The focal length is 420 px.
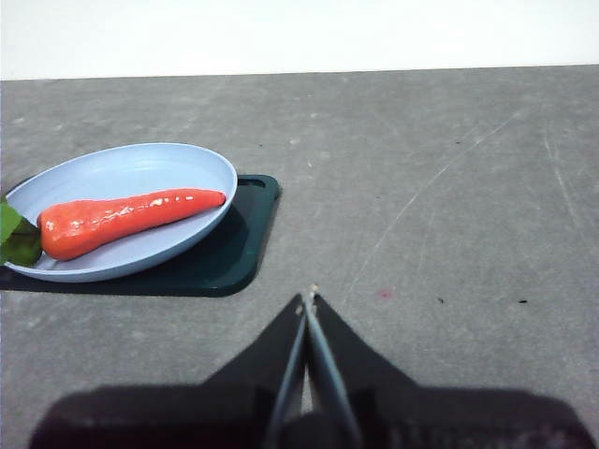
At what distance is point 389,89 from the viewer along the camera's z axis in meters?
0.65

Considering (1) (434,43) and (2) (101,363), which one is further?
(1) (434,43)

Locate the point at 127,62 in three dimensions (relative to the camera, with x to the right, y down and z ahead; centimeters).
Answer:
(-32.0, -28.8, 75.8)

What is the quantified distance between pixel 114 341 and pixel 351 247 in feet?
0.60

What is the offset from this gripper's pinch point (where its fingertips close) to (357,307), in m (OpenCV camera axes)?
(0.033, 0.028, 0.163)

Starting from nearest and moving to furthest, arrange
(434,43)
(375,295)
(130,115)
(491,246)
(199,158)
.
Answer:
(375,295)
(491,246)
(199,158)
(130,115)
(434,43)

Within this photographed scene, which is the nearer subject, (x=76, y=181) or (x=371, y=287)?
(x=371, y=287)

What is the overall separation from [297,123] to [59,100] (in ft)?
1.34

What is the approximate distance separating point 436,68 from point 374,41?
0.12m

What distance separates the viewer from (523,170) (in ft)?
1.38

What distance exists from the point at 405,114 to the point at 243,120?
217 millimetres

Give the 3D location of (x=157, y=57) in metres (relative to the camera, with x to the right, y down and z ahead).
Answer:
(-0.263, -0.293, 0.748)

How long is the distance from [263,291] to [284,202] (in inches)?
4.67

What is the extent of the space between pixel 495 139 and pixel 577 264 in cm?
21.6

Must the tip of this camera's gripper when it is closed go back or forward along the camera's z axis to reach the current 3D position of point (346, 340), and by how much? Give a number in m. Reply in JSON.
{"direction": "back", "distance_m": 0.026}

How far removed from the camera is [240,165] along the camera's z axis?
46.7cm

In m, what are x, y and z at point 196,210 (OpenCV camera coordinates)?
(-0.093, -0.010, 0.356)

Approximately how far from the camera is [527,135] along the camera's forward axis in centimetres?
48.8

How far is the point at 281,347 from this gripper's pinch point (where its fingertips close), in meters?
0.03

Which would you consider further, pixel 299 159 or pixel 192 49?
pixel 192 49

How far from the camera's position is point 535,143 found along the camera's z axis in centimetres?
46.9

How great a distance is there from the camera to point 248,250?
0.33 metres

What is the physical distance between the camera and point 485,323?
270 mm

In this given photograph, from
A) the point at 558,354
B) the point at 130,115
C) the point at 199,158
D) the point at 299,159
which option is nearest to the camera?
the point at 558,354

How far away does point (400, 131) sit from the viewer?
518 millimetres

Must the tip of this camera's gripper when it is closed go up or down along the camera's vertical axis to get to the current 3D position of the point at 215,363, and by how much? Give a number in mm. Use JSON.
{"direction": "down", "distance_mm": 55}

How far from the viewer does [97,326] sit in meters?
0.28
